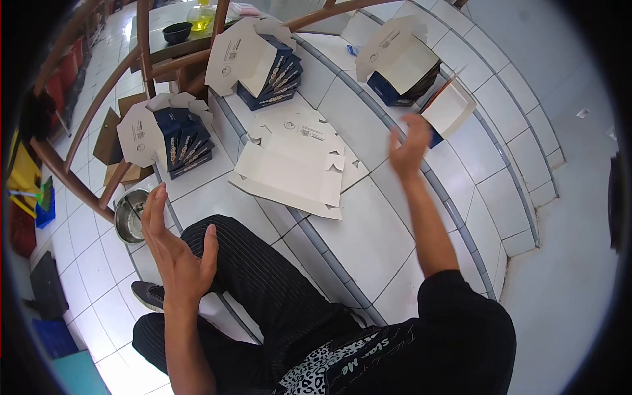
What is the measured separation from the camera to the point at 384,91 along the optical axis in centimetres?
52.2

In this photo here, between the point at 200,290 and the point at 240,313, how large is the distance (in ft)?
1.181

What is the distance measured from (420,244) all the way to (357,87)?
471mm

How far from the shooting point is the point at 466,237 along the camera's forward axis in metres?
0.479

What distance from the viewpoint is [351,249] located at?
0.541 meters

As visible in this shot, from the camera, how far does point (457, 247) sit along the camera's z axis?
49.8 centimetres

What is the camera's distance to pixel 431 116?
492mm

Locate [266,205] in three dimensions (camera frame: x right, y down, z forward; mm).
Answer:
(-162, 13, 644)

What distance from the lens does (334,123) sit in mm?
669

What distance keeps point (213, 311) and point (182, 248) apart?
0.589 m

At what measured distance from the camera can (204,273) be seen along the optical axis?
22.4 centimetres

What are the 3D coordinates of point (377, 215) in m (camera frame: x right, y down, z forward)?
(0.191, 0.041, 0.607)

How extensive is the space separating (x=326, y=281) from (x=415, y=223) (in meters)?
0.360

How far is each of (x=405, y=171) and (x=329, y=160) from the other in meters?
0.264

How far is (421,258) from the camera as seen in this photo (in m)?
0.376

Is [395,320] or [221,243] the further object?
[395,320]

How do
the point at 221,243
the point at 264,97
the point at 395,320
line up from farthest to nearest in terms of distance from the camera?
the point at 264,97 > the point at 395,320 > the point at 221,243

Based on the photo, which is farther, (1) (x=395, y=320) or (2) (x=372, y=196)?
(2) (x=372, y=196)

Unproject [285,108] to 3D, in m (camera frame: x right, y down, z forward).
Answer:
(-0.100, -0.314, 0.623)

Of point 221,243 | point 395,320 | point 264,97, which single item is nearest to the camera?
point 221,243

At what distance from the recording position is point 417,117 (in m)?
0.352

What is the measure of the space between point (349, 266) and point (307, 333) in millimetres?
212
